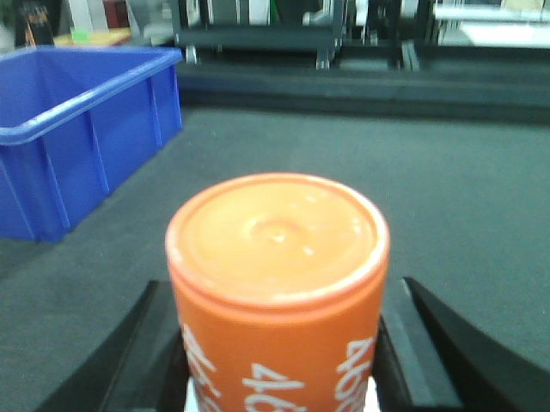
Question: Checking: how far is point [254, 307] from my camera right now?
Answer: 7.5 cm, roughly.

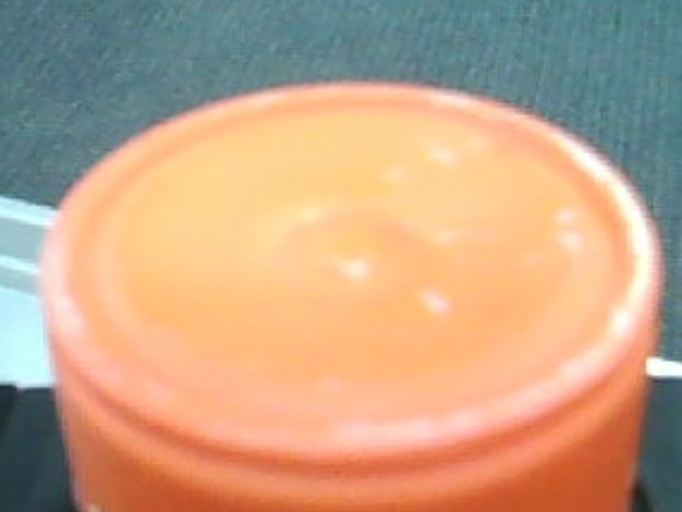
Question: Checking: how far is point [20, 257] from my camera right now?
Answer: 18.8 cm, roughly.

